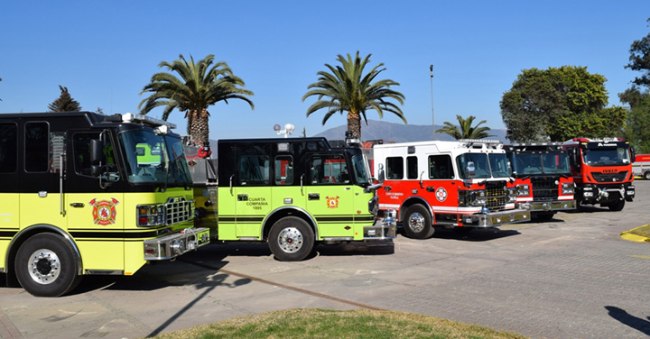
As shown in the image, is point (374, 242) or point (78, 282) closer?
point (78, 282)

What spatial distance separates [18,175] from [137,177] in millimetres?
1917

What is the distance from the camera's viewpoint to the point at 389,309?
274 inches

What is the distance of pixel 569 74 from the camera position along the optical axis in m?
56.8

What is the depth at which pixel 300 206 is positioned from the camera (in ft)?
35.0

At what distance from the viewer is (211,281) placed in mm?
8977

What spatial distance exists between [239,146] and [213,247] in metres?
3.80

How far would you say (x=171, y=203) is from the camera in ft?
28.0

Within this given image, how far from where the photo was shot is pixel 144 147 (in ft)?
27.2

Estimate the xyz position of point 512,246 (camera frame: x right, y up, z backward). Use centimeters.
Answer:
(464, -191, -1259)

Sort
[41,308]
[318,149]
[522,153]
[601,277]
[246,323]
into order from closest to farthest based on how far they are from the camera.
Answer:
[246,323], [41,308], [601,277], [318,149], [522,153]

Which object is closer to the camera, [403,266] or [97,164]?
[97,164]

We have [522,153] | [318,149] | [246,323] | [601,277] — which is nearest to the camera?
[246,323]

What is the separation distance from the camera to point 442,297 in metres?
7.63

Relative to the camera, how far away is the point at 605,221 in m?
17.6

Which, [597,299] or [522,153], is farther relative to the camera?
[522,153]

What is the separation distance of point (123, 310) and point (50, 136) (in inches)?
119

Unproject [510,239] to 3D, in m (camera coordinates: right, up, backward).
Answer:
(5.06, -1.91, -13.88)

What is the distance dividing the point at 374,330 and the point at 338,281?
310cm

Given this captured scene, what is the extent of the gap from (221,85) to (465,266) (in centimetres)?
2006

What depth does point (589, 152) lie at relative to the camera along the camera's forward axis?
1969 cm

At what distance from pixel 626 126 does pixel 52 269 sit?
67.0 meters

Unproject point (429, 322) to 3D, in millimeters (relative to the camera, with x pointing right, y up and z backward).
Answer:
(1247, -1830, -6082)
